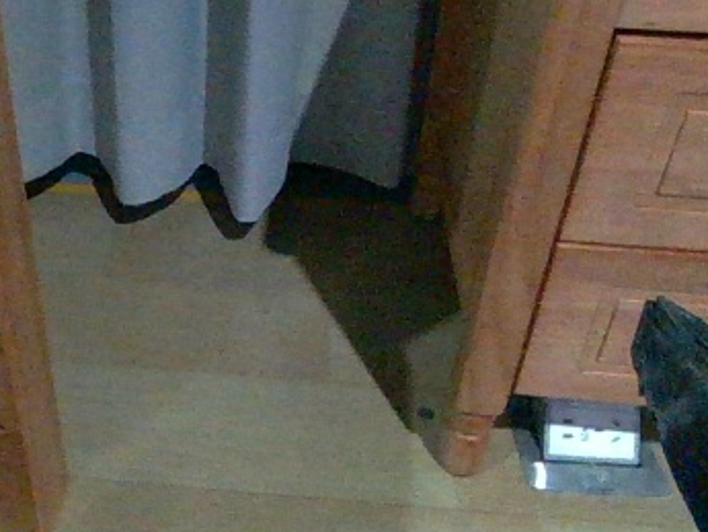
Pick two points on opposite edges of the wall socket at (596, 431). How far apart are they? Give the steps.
Actual span ≈ 8.2 cm
Edges: (540, 429), (639, 434)
Span in pixels = √((639 − 540)² + (434 − 429)²) = 99 px
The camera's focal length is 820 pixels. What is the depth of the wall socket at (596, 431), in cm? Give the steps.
Distance from the camera = focal length × actual span / span in pixels = 820 × 8.2 / 99 = 67.9 cm
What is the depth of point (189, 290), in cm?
85.8
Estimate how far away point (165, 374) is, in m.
0.763
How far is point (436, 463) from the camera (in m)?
0.683
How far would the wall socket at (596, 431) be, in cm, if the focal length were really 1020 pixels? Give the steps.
Distance from the camera = focal length × actual span / span in pixels = 1020 × 8.2 / 99 = 84.5 cm
